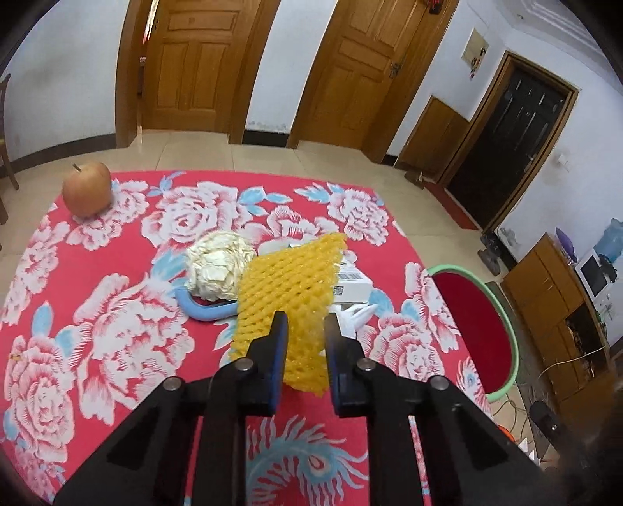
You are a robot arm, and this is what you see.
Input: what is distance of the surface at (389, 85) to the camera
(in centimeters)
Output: around 172.1 centimeters
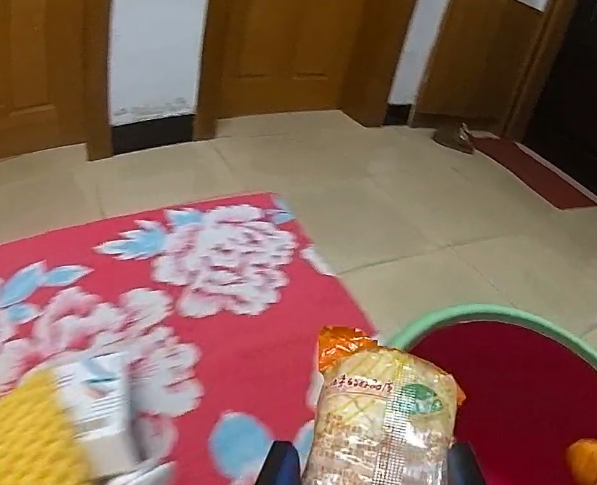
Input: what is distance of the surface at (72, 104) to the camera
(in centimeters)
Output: around 166.0 centimeters
